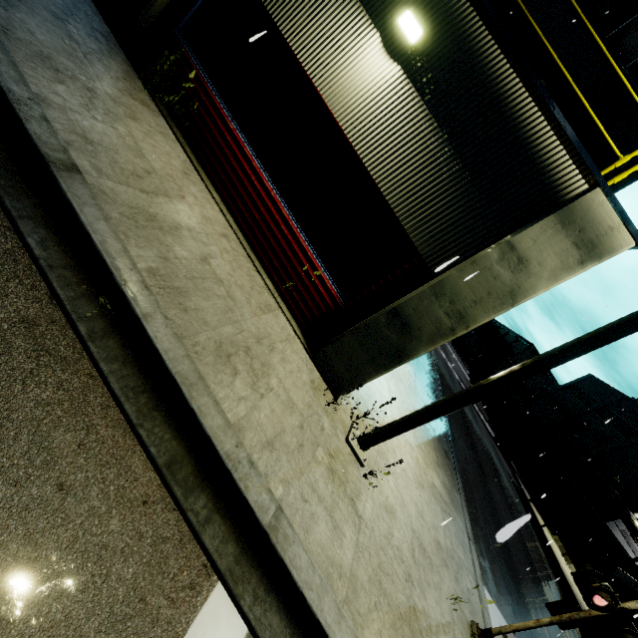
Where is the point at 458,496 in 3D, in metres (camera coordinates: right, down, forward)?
(3.93, 5.03, 9.02)

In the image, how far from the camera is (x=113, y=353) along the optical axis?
9.14 ft

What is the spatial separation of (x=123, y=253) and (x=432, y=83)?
509 cm

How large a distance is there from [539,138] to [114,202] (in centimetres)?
576

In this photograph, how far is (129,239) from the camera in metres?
3.40

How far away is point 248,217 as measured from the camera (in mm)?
6168

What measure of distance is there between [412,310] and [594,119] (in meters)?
3.67

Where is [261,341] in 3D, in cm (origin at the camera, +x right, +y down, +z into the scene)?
(-82, 32, 457)

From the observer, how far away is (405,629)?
3.86 m

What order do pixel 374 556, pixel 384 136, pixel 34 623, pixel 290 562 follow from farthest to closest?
pixel 384 136 > pixel 374 556 > pixel 290 562 > pixel 34 623

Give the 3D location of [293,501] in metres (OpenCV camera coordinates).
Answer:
(-0.27, 1.95, 3.40)

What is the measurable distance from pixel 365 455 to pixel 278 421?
2.10 m

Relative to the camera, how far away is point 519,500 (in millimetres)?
24234

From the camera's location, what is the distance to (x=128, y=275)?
3.09 meters

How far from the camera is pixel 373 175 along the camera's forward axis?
5.40 metres

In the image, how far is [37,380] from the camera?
2.28 meters

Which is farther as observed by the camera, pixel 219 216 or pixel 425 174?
pixel 219 216

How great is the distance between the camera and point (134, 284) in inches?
122

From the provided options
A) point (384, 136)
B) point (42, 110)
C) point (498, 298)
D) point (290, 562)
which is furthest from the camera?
point (384, 136)

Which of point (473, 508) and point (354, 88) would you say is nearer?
point (354, 88)

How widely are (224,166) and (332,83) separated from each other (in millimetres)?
2423

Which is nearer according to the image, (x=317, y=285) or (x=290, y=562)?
(x=290, y=562)

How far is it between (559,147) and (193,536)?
6514 millimetres
